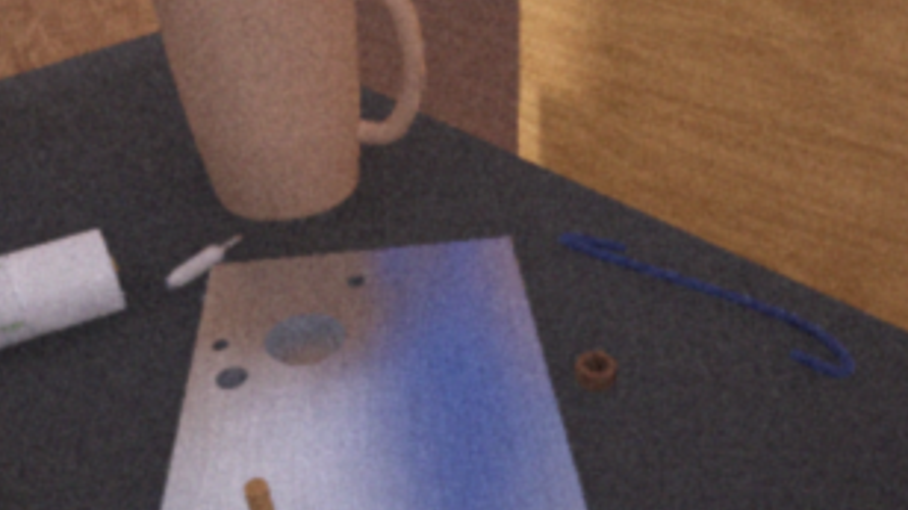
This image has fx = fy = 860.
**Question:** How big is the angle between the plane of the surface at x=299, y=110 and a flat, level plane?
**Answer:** Approx. 86 degrees

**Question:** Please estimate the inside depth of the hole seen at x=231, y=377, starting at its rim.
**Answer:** Approx. 0.6 cm

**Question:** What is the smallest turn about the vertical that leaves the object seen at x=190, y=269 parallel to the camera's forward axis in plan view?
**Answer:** Approx. 36 degrees

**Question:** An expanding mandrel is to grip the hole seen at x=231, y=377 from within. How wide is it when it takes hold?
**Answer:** Approx. 1.2 cm

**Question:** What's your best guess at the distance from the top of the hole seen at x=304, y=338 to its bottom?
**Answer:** Approx. 0.8 cm

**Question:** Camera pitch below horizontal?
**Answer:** Approx. 34 degrees

